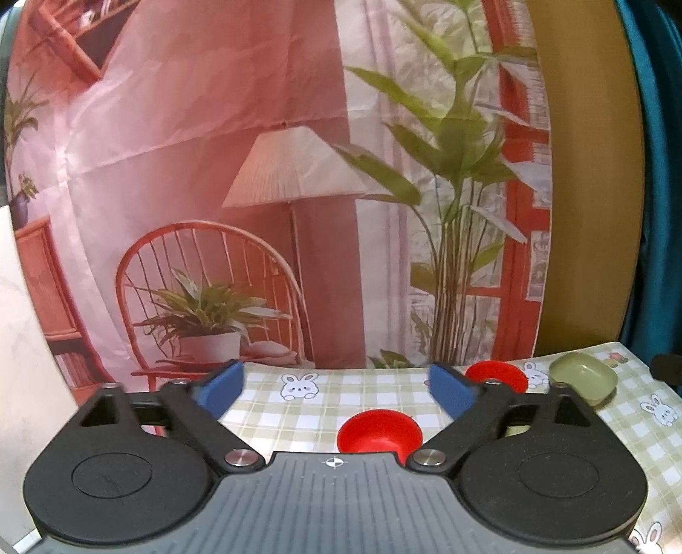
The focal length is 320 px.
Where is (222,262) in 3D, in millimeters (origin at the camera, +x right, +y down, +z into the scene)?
(-180, -25, 552)

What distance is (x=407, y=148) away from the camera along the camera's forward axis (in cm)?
45.4

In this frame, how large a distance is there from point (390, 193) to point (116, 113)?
1.697ft

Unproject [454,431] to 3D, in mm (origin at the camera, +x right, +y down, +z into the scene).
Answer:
(31, 37, 65)

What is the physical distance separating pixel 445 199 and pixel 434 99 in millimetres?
163

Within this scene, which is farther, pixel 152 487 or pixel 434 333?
pixel 434 333

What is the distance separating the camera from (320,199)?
497 mm

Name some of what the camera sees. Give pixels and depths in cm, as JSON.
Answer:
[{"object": "red bowl", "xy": [380, 431], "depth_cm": 43.5}, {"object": "green bowl", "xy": [584, 378], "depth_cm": 46.7}, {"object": "checked tablecloth", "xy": [324, 409], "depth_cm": 53.5}]

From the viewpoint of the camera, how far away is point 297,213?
20.05 inches

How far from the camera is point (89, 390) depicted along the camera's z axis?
695 mm

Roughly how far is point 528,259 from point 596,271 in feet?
0.618

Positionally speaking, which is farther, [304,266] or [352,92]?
[304,266]

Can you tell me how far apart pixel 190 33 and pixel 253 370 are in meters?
0.671

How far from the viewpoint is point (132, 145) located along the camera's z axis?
1.542 ft

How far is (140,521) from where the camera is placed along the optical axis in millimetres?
34

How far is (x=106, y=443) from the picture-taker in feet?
0.169

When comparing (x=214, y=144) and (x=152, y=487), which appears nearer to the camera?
(x=152, y=487)

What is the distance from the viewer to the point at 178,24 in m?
0.380
